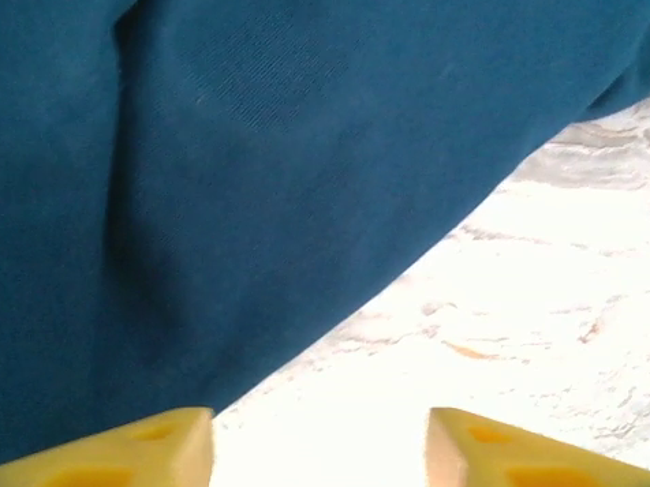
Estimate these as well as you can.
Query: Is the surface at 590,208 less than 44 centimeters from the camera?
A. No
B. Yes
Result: B
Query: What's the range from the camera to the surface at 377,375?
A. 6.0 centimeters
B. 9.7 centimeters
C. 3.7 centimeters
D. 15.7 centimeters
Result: D
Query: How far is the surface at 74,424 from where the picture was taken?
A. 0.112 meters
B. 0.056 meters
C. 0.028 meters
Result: A
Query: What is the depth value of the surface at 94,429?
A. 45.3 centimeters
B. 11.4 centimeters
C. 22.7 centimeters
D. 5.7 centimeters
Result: B
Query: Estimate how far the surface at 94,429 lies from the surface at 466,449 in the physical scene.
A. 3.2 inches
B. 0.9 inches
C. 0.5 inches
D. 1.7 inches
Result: A
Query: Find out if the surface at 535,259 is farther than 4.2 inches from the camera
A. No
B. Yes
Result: B
